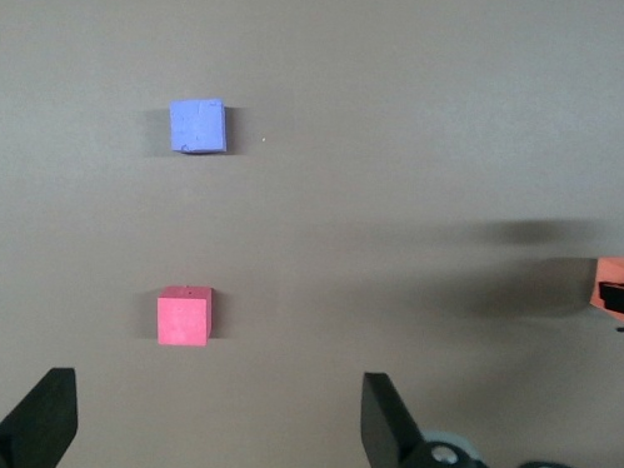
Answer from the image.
Query: If the screen darkens row by row starting at the bottom, which of the red-pink cube @ (184, 305) or the purple cube @ (198, 118) goes dark first? Answer in JSON.
Result: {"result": "the red-pink cube"}
Query: Which way should the wrist camera pan, left or right, to bring the purple cube @ (198, 118) to the middle of the image? Answer in JSON.
Result: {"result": "left"}
Query: If the picture loses rows of pixels from its bottom, does the red-pink cube @ (184, 305) outlast the purple cube @ (198, 118)? Answer in JSON.
Result: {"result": "no"}
Query: If the gripper must move toward the red-pink cube @ (184, 305), should it shift left or right in the camera image? Answer in JSON.
Result: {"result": "left"}
